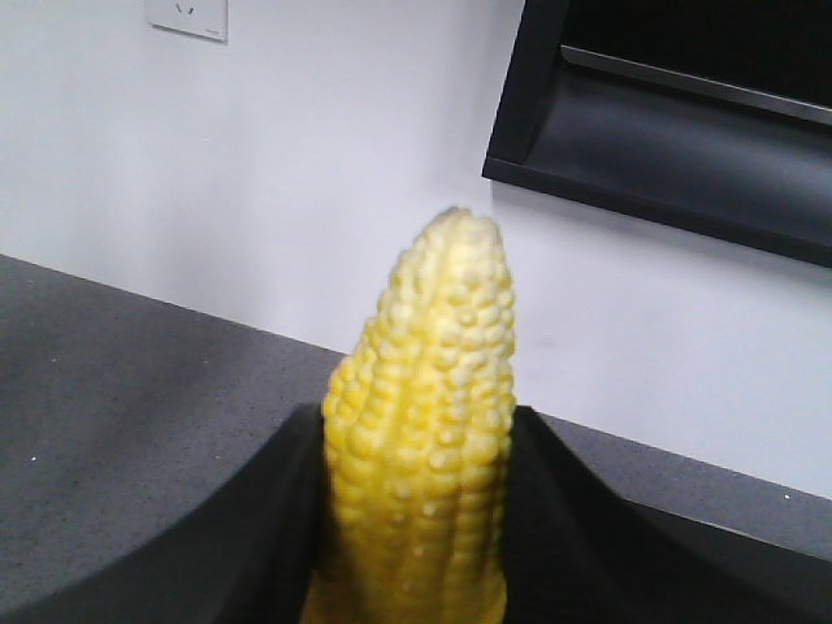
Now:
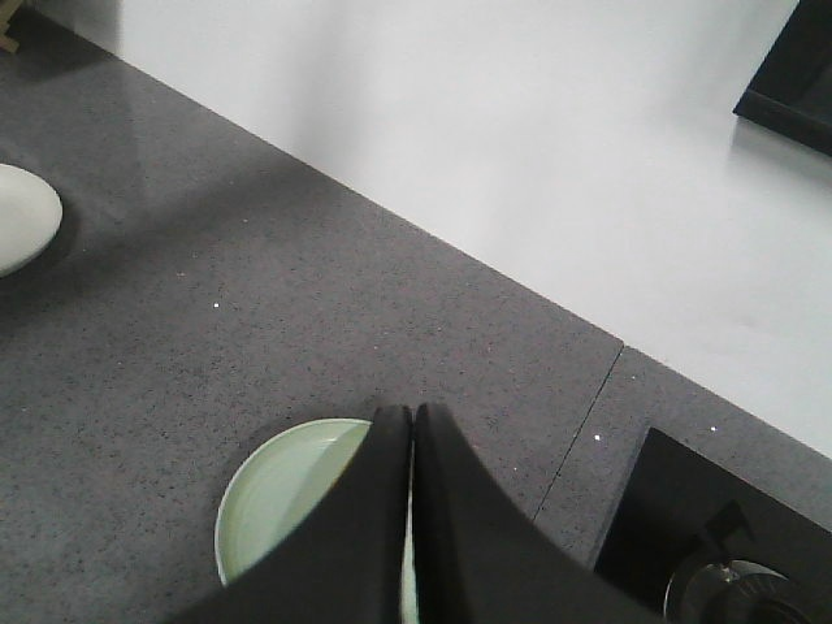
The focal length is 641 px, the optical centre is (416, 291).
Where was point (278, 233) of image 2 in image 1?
[96, 360]
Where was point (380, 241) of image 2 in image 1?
[207, 344]
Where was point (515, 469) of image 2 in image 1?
hidden
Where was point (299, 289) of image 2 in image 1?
[128, 413]
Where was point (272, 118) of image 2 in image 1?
[70, 246]
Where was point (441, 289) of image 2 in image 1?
[277, 377]
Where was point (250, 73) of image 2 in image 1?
[37, 206]
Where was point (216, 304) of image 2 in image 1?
[37, 451]
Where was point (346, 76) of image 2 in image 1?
[139, 193]
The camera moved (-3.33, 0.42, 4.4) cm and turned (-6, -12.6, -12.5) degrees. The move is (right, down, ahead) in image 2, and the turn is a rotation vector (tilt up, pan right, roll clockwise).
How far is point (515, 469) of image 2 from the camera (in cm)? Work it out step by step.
Match in image 1: hidden, so can't triangulate
Depth ≈ 60.0 cm
